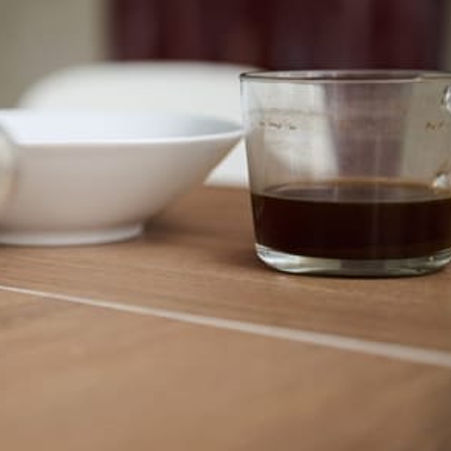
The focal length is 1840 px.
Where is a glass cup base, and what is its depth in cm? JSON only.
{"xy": [353, 265], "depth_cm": 72.1}
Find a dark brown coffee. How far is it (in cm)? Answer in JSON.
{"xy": [356, 219], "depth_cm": 71.4}
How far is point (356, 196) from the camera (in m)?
0.719
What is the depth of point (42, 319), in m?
0.658
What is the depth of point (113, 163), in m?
0.802
